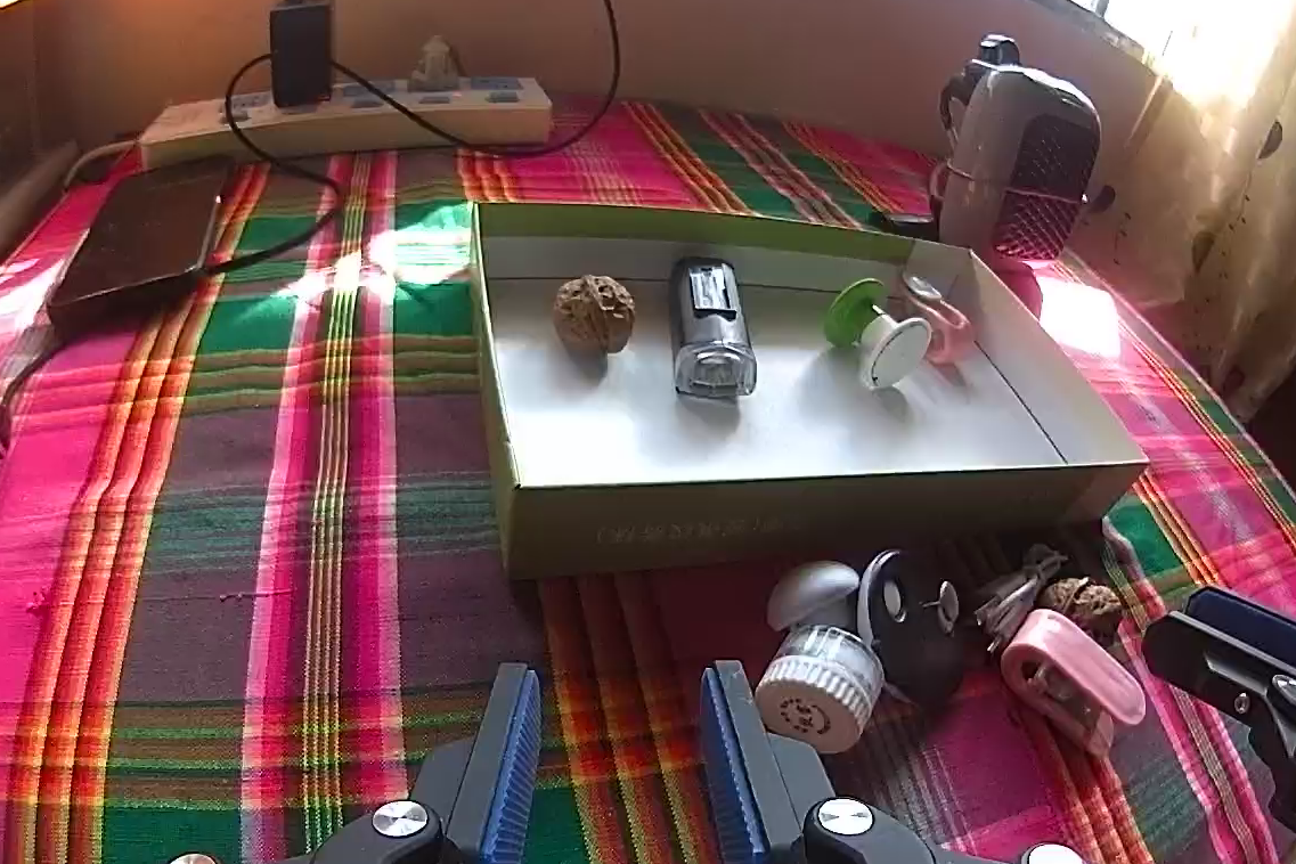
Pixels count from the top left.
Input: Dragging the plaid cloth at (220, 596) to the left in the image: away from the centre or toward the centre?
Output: away from the centre
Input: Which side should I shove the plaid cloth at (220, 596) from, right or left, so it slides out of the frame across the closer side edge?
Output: right
